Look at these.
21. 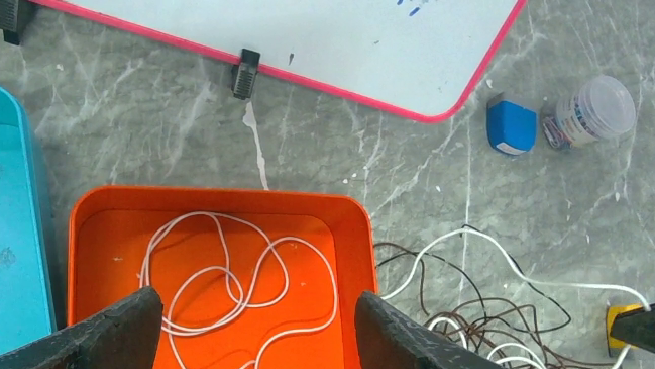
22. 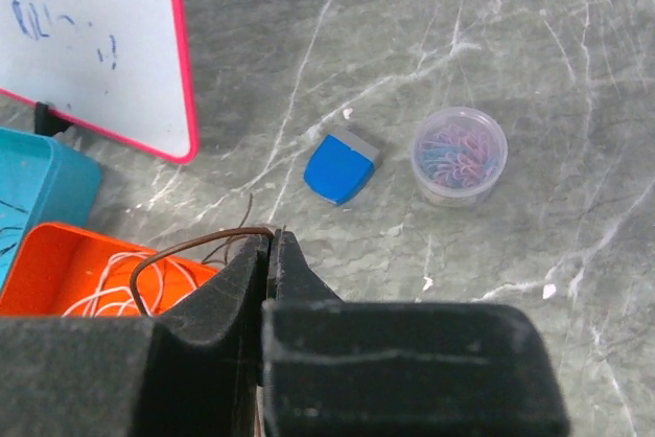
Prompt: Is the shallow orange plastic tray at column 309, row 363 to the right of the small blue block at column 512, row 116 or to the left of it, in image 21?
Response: left

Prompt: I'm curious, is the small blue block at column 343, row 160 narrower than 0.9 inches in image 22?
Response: no

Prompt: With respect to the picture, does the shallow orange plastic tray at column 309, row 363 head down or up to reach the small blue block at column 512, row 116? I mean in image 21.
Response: up

